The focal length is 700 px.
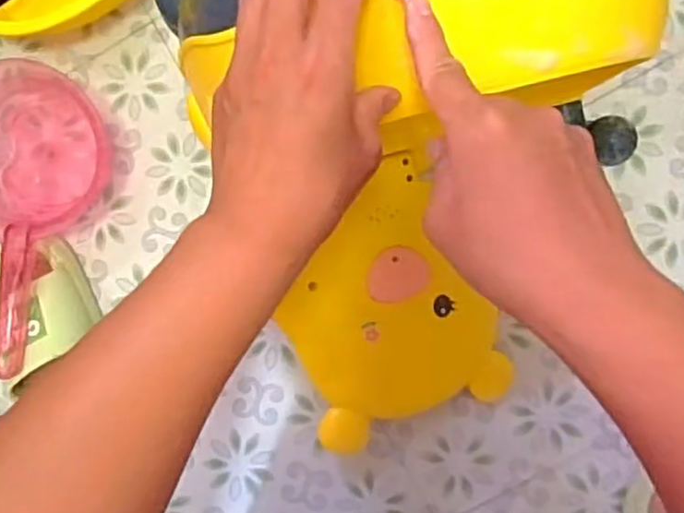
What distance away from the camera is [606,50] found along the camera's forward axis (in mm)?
381

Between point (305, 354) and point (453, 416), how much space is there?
0.19 meters

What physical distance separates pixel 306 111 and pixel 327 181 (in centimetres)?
3.1

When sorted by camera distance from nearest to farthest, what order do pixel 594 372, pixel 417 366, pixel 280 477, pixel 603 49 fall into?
1. pixel 594 372
2. pixel 603 49
3. pixel 417 366
4. pixel 280 477

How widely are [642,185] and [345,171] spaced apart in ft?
1.69

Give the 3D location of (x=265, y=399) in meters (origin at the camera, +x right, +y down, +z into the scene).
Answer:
(-0.082, 0.151, 0.734)

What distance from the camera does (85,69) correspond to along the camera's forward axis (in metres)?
0.73

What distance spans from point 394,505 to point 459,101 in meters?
0.56

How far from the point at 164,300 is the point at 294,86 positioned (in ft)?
0.33

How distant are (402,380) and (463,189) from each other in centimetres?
41.4

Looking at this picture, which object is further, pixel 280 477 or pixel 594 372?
pixel 280 477

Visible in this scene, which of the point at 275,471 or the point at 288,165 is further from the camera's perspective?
the point at 275,471

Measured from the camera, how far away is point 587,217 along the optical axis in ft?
0.89

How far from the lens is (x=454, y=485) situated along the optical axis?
0.74 m

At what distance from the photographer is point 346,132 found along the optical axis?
11.58 inches

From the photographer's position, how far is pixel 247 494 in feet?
2.42

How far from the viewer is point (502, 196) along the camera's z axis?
271mm

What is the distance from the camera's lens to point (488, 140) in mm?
274

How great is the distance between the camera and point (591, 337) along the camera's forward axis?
0.26 meters

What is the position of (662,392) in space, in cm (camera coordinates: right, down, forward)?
(10.7, 4.5, 24.8)

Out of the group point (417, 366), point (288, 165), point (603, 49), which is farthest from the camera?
point (417, 366)

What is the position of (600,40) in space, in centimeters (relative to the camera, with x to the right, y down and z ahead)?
(13.4, -11.4, 37.7)

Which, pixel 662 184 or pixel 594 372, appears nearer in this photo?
pixel 594 372
